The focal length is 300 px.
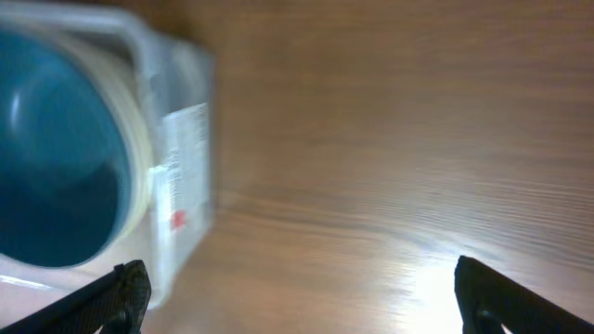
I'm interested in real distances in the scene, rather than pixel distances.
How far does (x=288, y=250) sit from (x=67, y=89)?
238 millimetres

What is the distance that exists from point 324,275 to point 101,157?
232mm

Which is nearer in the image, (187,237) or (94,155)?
(187,237)

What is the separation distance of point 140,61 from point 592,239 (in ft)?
1.135

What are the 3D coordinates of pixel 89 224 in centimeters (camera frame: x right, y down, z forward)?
(-17.4, 4.9, 25.3)

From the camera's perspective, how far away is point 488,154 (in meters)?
0.233

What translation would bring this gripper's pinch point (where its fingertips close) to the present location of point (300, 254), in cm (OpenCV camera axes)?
(0.6, 5.0, 19.4)

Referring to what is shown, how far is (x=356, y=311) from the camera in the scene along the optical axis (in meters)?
0.295

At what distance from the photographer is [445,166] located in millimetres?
241

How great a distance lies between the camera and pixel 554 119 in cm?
21.8

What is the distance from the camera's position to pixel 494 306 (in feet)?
0.250

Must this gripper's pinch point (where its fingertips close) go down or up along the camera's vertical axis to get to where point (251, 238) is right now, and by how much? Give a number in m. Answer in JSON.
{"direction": "down", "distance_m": 0.036}

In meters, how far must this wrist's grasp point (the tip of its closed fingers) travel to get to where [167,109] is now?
0.134

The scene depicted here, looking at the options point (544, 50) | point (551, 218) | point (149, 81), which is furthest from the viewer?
point (551, 218)

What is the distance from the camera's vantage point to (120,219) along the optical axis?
205mm

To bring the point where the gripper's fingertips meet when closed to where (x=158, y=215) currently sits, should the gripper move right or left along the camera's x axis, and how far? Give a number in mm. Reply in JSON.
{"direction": "left", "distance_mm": 86}

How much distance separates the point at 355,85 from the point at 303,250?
15.8 centimetres

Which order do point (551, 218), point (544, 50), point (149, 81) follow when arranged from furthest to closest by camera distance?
1. point (551, 218)
2. point (544, 50)
3. point (149, 81)

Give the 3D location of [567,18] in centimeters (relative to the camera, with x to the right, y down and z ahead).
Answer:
(18.2, -9.9, 20.0)

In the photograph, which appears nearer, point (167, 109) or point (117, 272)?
point (117, 272)

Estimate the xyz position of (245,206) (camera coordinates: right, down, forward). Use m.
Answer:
(-0.046, 0.038, 0.285)

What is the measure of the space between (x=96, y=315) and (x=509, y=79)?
0.878ft

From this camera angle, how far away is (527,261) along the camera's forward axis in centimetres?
25.0

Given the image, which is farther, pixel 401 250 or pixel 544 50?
pixel 401 250

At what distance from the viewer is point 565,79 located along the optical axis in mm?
209

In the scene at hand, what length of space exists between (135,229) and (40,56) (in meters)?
0.146

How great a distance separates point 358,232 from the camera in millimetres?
271
